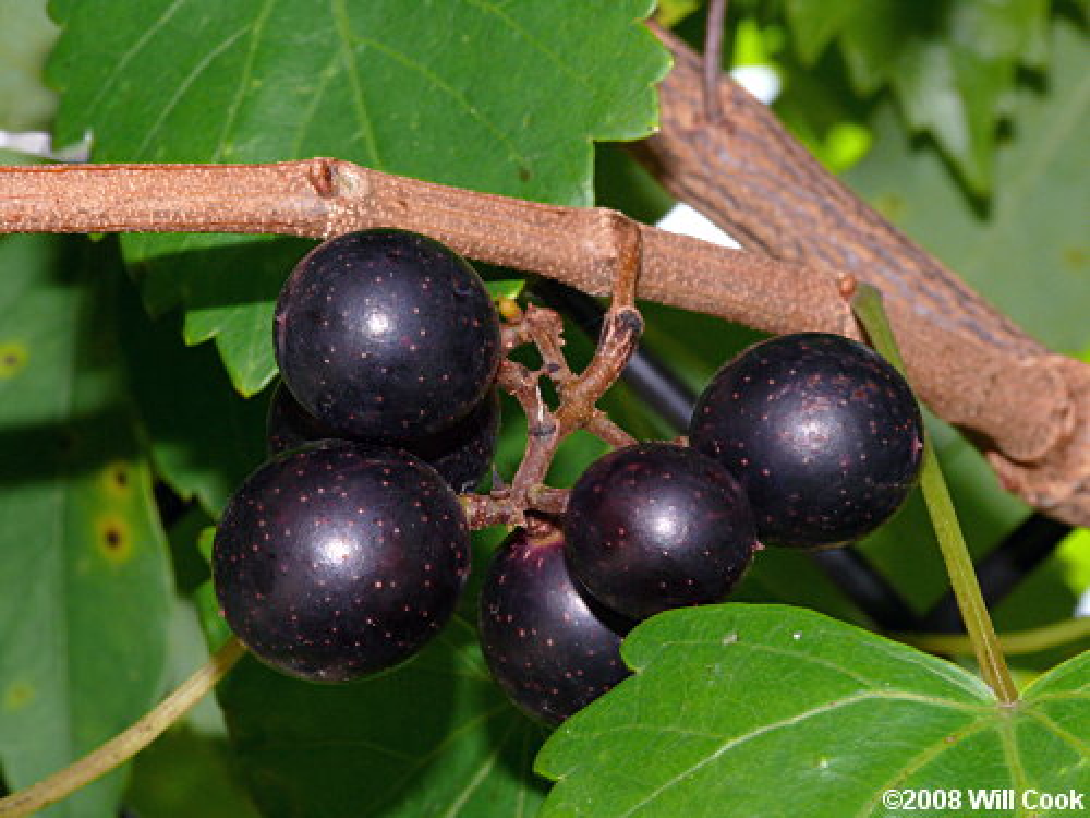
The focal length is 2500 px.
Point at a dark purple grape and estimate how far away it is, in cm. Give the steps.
Pixel: (341, 559)
Edges: (221, 600), (463, 518)
Apparent span = sqrt((463 - 221)**2 + (600 - 518)**2) = 256 px
Physical span ~ 1.7 cm
Depth = focal length * physical span / apparent span = 2500 * 1.7 / 256 = 16.6 cm
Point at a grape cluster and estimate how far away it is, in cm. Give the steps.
Pixel: (437, 432)
Edges: (234, 498), (914, 478)
Apparent span = sqrt((914 - 234)**2 + (498 - 478)**2) = 680 px
Physical span ~ 4.6 cm
Depth = focal length * physical span / apparent span = 2500 * 4.6 / 680 = 16.9 cm
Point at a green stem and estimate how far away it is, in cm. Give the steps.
Pixel: (945, 515)
Edges: (862, 284), (1006, 703)
Apparent span = sqrt((1006 - 862)**2 + (703 - 284)**2) = 443 px
Physical span ~ 3.1 cm
Depth = focal length * physical span / apparent span = 2500 * 3.1 / 443 = 17.5 cm
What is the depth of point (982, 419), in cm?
22.5
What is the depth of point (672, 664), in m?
0.170
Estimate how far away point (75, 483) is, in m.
0.254
